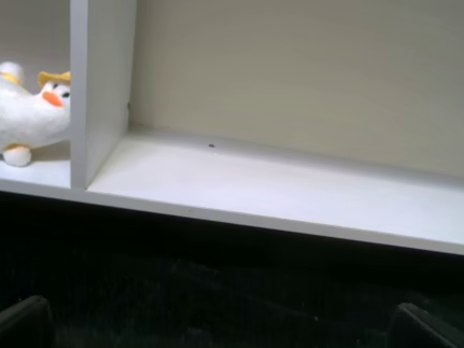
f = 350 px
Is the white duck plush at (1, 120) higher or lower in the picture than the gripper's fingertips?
higher
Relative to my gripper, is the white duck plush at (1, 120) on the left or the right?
left
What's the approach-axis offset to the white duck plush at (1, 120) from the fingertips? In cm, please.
22 cm
